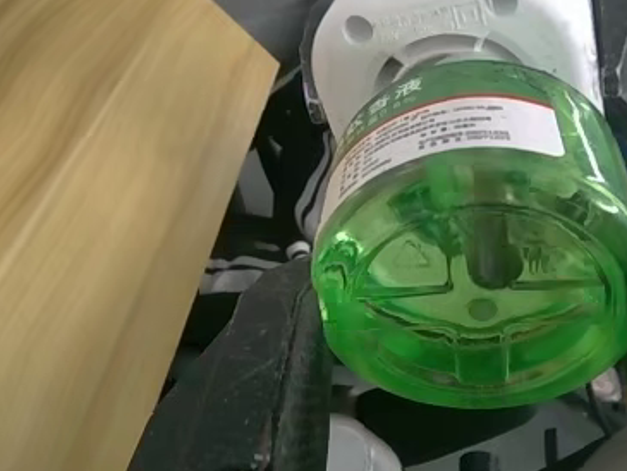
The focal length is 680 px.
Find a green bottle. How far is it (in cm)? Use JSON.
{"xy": [485, 267], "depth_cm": 8.4}
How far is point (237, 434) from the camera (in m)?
0.06
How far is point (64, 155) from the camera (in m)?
0.39
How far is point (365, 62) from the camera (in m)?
0.13
